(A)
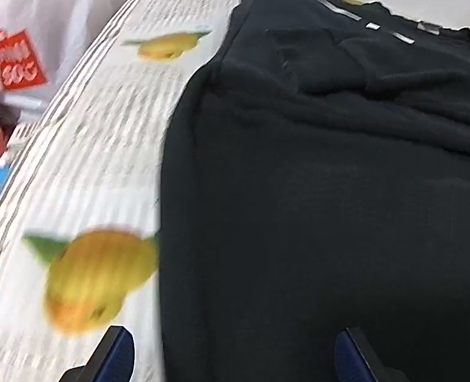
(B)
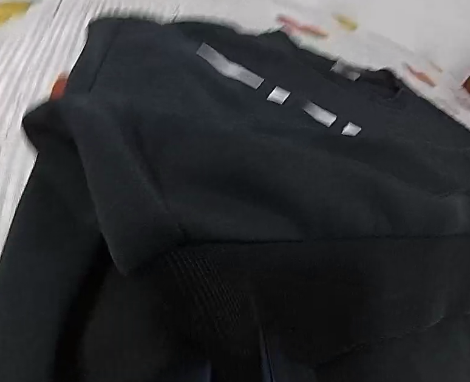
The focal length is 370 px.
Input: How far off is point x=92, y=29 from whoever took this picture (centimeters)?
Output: 25.5
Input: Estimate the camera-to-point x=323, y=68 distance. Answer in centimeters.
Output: 38.4
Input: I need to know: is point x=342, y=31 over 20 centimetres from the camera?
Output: Yes.
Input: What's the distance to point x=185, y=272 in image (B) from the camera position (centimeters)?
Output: 11.7
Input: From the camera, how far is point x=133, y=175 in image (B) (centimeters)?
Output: 12.5
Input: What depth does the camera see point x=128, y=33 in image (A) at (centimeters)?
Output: 36.4
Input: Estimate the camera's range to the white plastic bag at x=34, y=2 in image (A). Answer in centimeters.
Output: 40.0
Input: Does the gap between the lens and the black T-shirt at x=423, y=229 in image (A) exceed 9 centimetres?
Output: Yes.
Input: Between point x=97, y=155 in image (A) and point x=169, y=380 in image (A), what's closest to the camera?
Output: point x=169, y=380 in image (A)
